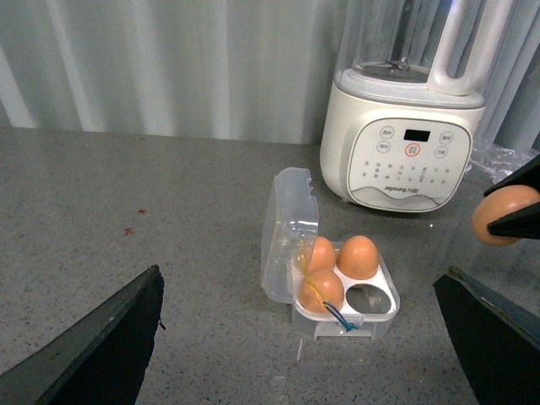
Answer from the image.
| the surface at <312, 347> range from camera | 303 mm. |
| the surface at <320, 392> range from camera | 269 mm. |
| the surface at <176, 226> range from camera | 452 mm. |
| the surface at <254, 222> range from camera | 470 mm. |
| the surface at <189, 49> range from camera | 637 mm. |
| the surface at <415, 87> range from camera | 439 mm. |
